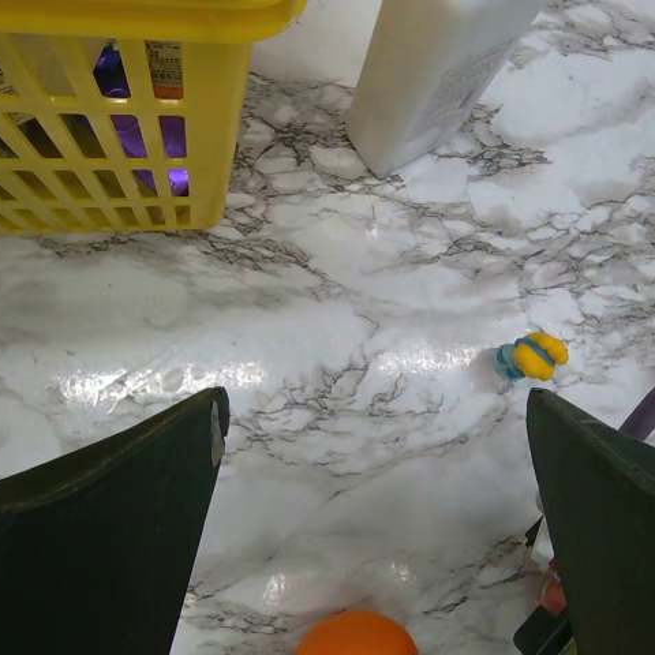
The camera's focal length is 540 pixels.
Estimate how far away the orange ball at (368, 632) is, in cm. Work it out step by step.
True span ≈ 5.4 cm
Opposite edges: (309, 632), (407, 632)
Span in the image = 407 − 309 = 98 px
Depth = focal length × true span / span in the image = 540 × 5.4 / 98 = 29.8 cm
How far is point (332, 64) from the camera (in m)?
0.382
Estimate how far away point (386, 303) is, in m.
0.361
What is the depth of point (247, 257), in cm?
34.3
